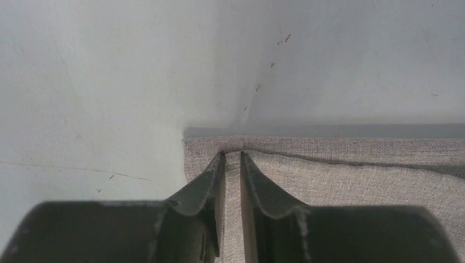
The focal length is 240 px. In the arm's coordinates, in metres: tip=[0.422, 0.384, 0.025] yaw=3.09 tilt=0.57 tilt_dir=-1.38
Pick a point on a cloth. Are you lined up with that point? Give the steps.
Cloth: pixel (338, 171)
Going straight down, the gripper lands at: (234, 152)
Error right in the image ≈ 0.066 m
Error up in the image ≈ -0.006 m
Image right, in the arm's axes = (cos(yaw), sin(yaw)) = (cos(3.09), sin(3.09)) = (-0.999, 0.052)
Image up, in the arm's axes = (-sin(yaw), cos(yaw)) = (-0.052, -0.999)
Move = error right · image right + error up · image up = 0.066 · (-0.999, 0.052) + (-0.006) · (-0.052, -0.999) = (-0.066, 0.009) m
Goal = tip + move = (0.422, 0.384) + (-0.066, 0.009) = (0.356, 0.393) m
Length of the move = √((-0.066)² + 0.009²) = 0.067 m
Lined up (within 0.02 m)? 0.067 ≥ 0.02, so no
